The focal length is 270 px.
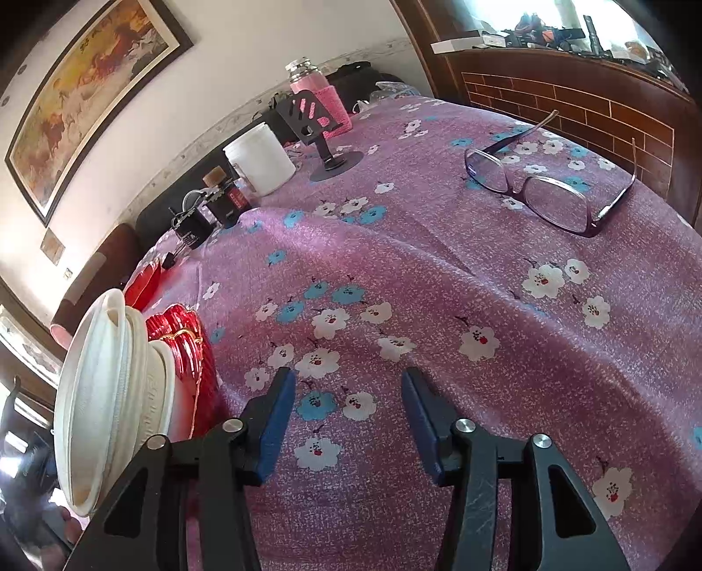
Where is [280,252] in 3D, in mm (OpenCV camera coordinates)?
(-65, -51, 258)

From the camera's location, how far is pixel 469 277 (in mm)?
123

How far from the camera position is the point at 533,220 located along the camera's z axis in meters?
0.15

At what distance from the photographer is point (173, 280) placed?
1.214ft

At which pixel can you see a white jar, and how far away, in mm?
(261, 158), 359 mm

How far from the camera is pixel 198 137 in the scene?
1256 mm

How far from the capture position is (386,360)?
136 millimetres

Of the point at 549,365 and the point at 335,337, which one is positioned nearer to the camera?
the point at 549,365

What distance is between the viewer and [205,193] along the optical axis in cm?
40.9

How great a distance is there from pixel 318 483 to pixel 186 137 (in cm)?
187.4

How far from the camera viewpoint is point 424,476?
9.3 centimetres

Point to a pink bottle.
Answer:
(322, 99)

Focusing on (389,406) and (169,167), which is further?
(169,167)

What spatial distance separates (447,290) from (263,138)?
374mm

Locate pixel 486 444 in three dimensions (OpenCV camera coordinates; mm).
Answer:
(41, 41, 64)

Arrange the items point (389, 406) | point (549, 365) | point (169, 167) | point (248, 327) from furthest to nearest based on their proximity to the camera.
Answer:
point (169, 167)
point (248, 327)
point (389, 406)
point (549, 365)

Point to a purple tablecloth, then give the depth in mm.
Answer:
[438,264], 137 mm

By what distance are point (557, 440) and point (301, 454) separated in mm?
121

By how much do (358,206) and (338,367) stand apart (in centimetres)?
16.3

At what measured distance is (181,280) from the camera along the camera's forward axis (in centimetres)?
34.8
